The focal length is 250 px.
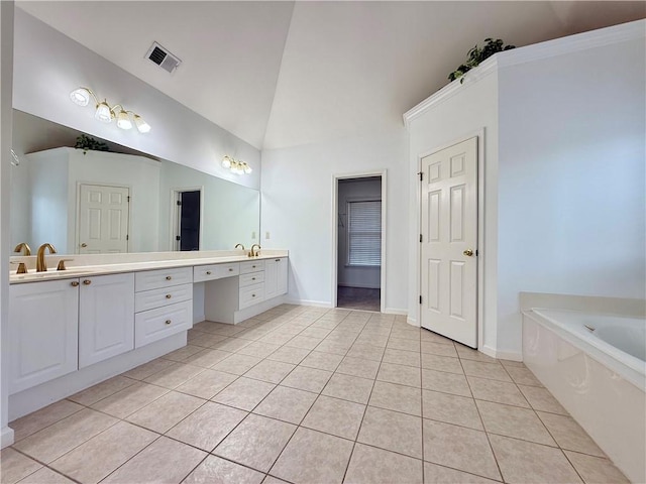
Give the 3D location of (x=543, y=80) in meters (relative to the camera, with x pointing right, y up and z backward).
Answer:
(1.85, 1.36, -2.10)

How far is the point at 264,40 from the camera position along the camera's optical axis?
284 cm

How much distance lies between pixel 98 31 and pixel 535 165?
3.75m

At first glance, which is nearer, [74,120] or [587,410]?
[587,410]

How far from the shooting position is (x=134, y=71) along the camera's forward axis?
234cm

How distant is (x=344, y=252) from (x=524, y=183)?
13.3 ft

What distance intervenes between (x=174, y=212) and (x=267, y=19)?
2.32 metres

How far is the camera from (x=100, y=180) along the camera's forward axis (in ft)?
7.11

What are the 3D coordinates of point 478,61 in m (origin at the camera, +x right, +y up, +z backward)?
(1.44, 1.67, -2.30)

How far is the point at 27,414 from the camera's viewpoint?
142cm

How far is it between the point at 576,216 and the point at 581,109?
2.83 ft

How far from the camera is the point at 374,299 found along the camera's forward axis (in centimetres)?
451

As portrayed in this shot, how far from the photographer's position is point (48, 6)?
1.77 m

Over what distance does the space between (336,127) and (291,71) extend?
0.93m

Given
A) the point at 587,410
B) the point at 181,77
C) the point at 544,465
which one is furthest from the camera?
the point at 181,77

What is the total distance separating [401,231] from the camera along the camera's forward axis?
3.45 meters

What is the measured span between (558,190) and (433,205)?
3.36 feet

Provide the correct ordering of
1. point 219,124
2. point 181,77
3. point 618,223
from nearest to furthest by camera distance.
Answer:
point 618,223
point 181,77
point 219,124

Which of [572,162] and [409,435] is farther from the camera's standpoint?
[572,162]

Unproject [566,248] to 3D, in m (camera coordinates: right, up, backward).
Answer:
(1.99, -0.05, -2.04)

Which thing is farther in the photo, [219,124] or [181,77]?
[219,124]

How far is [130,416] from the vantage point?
4.62ft

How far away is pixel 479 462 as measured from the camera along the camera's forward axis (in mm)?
1131
